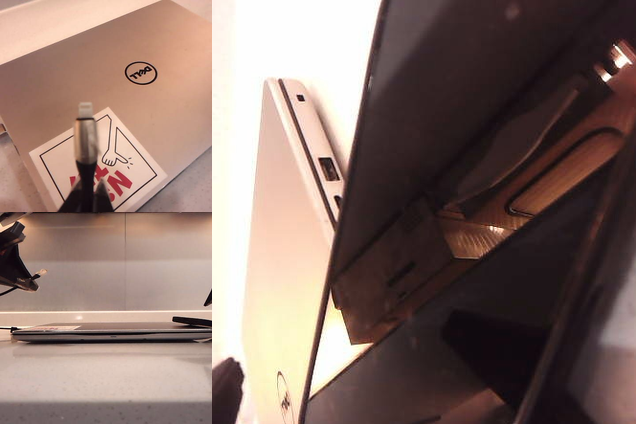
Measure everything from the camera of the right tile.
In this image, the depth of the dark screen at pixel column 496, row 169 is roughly 89 mm.
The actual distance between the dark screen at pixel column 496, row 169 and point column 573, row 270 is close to 26 mm.
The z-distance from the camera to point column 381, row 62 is 121 mm.
